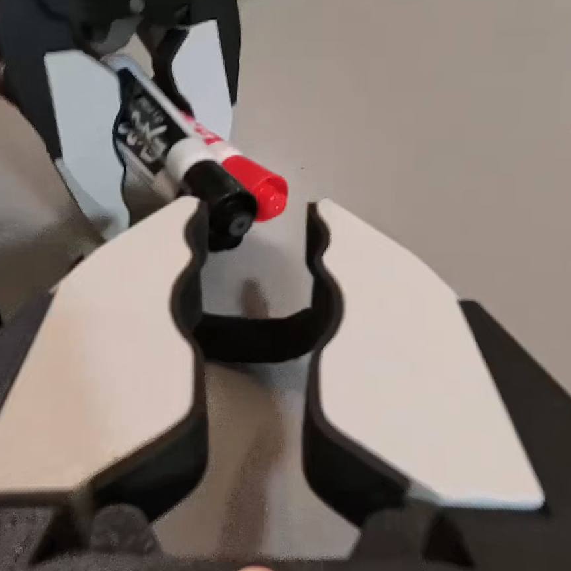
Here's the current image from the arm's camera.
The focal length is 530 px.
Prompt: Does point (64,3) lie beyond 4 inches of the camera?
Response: yes

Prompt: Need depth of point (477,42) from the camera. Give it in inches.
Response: Its depth is about 13.6 inches.

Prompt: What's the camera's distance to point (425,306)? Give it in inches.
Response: 3.8 inches.

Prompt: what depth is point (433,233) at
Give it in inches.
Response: It's roughly 10.0 inches from the lens.

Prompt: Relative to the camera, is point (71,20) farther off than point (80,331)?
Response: yes

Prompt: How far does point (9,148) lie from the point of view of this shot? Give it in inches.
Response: About 12.7 inches from the camera.

